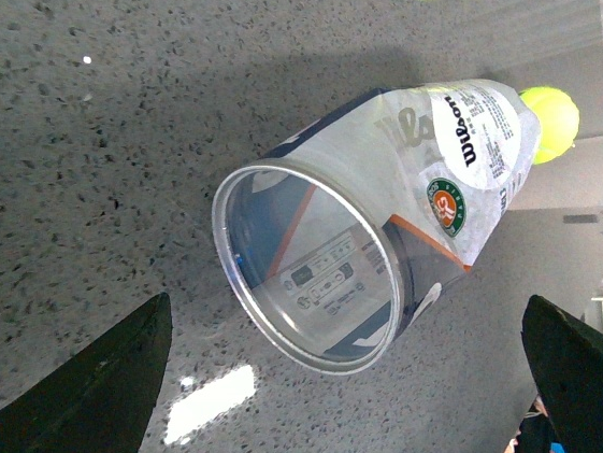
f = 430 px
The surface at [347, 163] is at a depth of 13.2 cm.
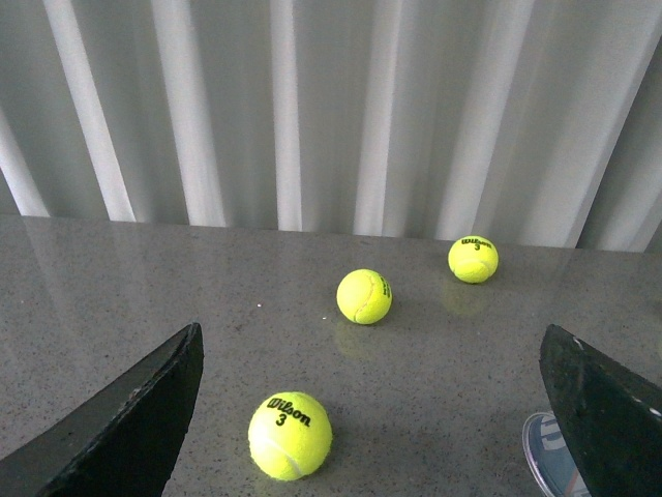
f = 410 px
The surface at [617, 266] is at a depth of 67.7 cm.
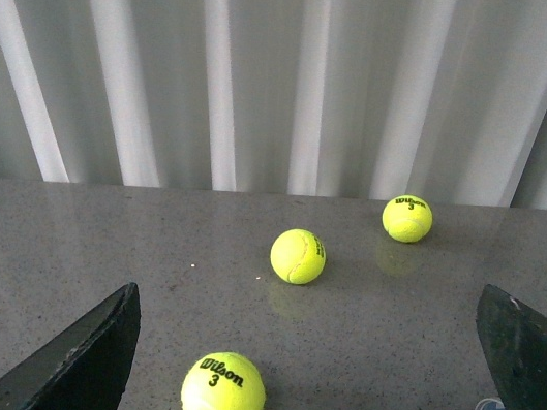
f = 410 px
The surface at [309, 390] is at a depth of 38.0 cm.
